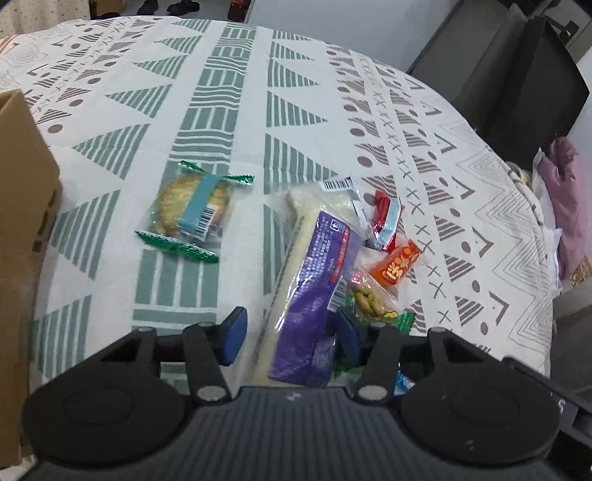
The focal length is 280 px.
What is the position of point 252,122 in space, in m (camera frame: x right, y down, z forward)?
(-0.040, -0.122, 0.251)

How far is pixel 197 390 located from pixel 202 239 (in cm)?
11.8

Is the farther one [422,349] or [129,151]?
[129,151]

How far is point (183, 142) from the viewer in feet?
0.712

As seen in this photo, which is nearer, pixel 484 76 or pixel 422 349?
pixel 422 349

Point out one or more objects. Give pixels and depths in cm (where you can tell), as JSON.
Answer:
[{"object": "orange packet", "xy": [398, 266], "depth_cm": 20.6}, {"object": "patterned tablecloth", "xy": [259, 93], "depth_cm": 27.7}, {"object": "pink cloth", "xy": [566, 192]}, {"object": "cardboard box", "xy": [22, 207]}]

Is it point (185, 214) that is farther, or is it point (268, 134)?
point (268, 134)

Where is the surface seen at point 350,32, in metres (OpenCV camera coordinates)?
(0.295, -1.086, 1.057)

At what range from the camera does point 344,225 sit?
16.8 centimetres

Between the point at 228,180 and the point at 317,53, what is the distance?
0.328 meters

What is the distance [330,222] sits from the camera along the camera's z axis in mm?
165

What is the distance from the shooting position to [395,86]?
387 mm

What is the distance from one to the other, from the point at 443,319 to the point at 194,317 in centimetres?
20.5

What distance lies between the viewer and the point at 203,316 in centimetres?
15.9

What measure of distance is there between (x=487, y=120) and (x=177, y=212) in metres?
0.656

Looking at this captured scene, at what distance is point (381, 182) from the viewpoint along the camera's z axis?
268mm

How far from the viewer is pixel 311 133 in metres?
0.268

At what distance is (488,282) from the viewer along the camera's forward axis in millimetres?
256
